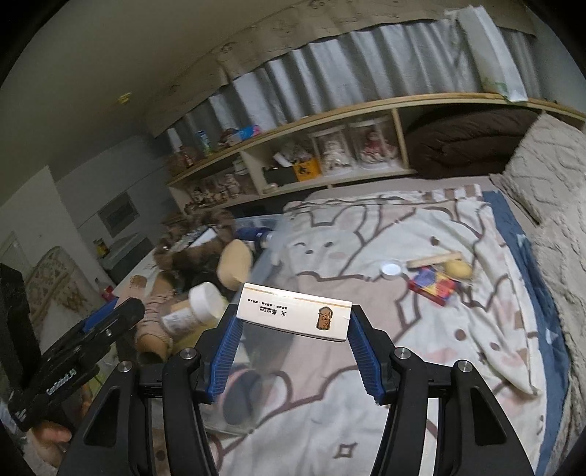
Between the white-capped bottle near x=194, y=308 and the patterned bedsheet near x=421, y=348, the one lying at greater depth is the patterned bedsheet.
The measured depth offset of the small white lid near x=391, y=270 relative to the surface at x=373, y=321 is 0.076 meters.
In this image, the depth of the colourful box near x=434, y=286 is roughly 0.372 meters.
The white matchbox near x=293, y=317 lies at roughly 0.105 meters from the camera.
